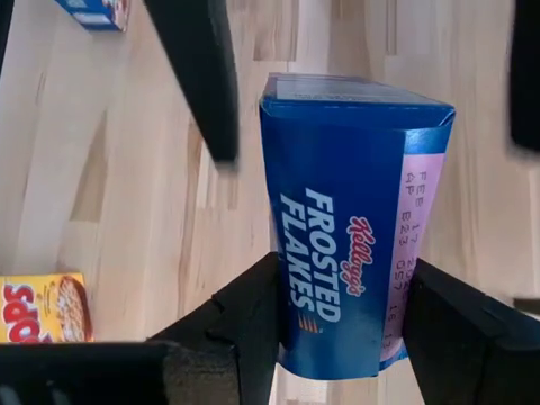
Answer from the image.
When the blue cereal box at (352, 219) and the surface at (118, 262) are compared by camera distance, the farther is the surface at (118, 262).
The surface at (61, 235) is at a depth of 0.38 metres.
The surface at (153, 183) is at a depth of 0.37 metres.
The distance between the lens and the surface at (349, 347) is 0.09 metres.
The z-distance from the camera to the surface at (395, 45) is 0.35 metres.
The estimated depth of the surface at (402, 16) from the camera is 0.36 metres.
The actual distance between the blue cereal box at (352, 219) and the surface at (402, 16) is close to 0.36 metres.
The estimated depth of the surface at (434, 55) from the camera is 0.35 metres.
